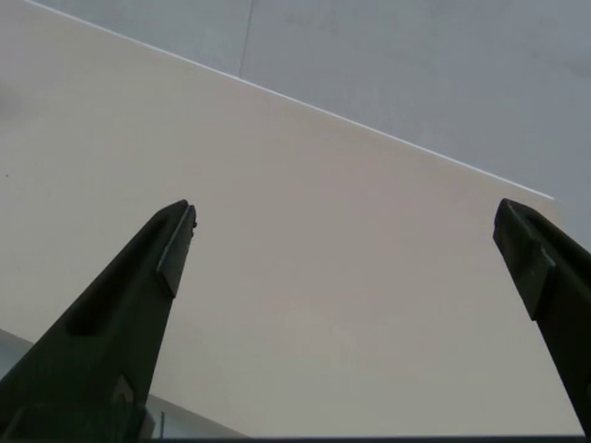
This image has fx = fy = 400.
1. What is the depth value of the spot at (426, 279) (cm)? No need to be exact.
38
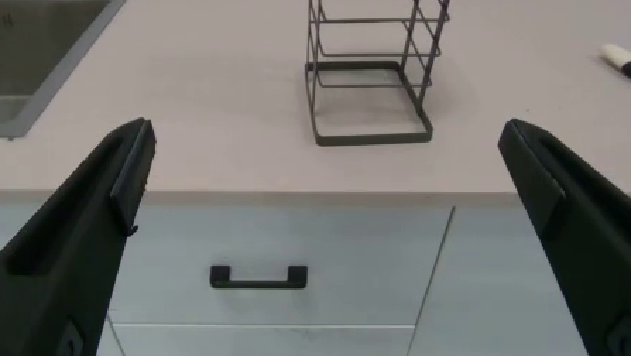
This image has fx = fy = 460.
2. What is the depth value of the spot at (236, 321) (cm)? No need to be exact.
54
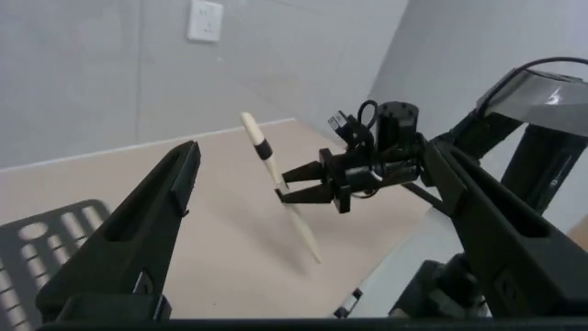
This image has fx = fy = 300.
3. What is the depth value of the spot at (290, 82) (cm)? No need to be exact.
102
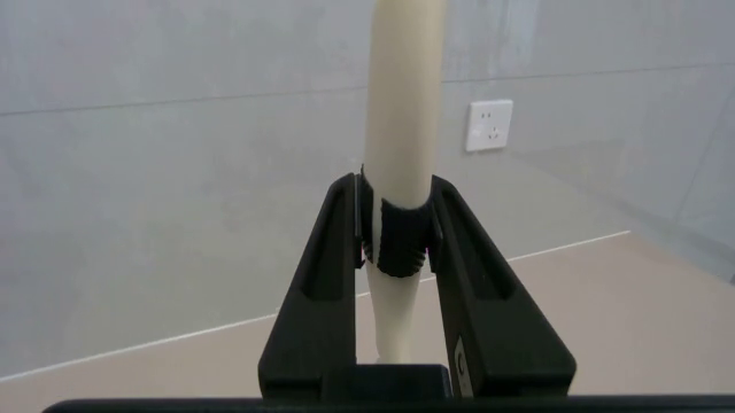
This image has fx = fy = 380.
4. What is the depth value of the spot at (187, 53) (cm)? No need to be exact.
44
